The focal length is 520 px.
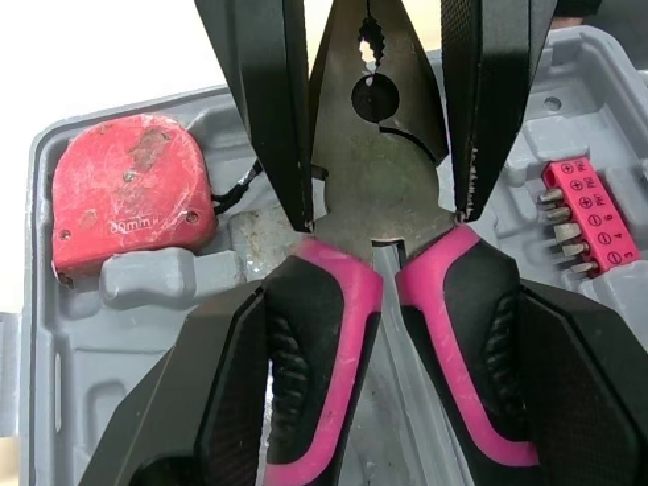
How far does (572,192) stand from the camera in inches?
7.29

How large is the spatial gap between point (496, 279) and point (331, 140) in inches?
1.56

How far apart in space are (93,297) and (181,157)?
0.061 meters

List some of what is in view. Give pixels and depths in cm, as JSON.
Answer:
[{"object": "open tool case", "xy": [102, 369], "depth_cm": 17.8}, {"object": "pliers", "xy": [375, 185], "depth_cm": 9.6}, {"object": "red tape measure", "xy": [127, 192], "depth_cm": 19.5}]

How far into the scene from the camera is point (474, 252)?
87 mm

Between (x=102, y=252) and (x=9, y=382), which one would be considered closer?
(x=9, y=382)

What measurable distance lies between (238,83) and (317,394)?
51 mm

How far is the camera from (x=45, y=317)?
18.3 cm

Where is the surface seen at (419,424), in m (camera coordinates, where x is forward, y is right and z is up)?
(0.158, 0.030, -0.057)

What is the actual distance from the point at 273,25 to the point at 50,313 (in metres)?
0.150

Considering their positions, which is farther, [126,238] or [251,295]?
[126,238]

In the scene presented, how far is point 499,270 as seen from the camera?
0.086 metres

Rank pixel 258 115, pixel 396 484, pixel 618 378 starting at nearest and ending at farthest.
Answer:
pixel 618 378 → pixel 258 115 → pixel 396 484

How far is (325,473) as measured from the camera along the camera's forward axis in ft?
0.267

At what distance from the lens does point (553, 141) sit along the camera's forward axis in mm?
195

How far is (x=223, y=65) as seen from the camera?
0.083 meters

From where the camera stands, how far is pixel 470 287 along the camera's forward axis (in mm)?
85

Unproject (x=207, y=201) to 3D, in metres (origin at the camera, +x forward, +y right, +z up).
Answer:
(0.198, -0.044, 0.015)
